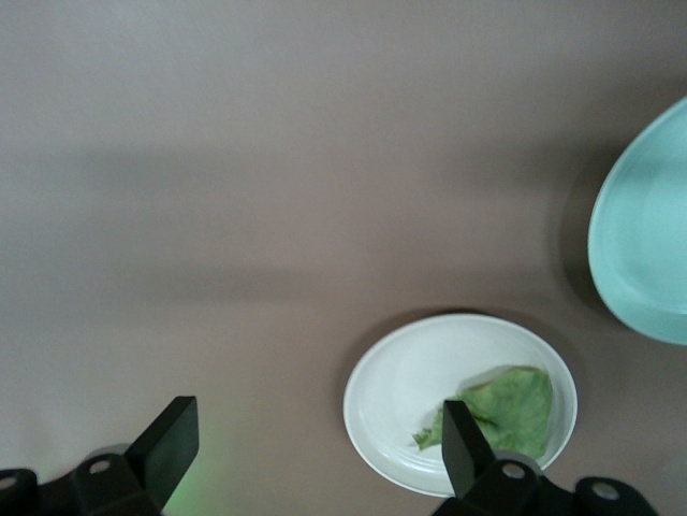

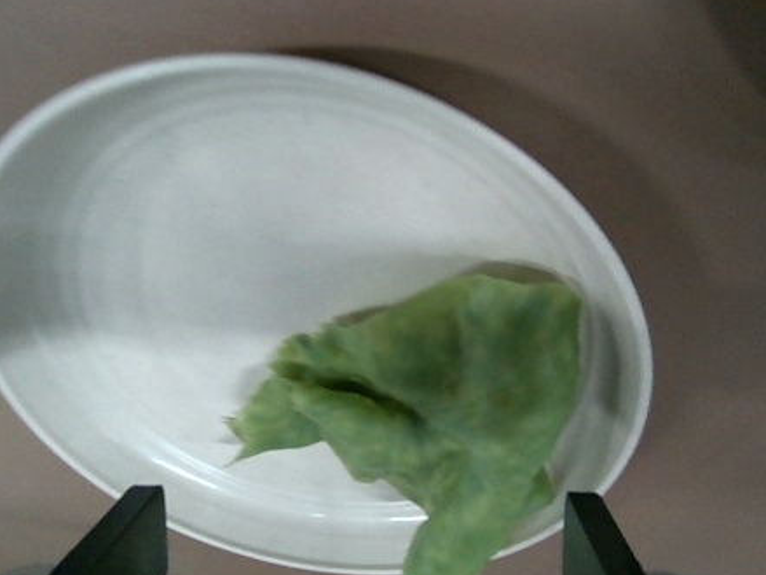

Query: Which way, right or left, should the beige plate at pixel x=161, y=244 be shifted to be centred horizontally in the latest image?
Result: right
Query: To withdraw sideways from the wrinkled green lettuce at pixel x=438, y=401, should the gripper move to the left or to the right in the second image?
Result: left
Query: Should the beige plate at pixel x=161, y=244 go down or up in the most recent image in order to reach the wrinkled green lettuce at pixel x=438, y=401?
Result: down
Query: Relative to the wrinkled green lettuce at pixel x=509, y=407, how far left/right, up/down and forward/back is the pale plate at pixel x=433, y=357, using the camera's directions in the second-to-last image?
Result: left: 6.3cm, up: 4.1cm, forward: 1.2cm
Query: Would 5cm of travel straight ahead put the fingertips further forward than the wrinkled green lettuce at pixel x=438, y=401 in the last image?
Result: yes
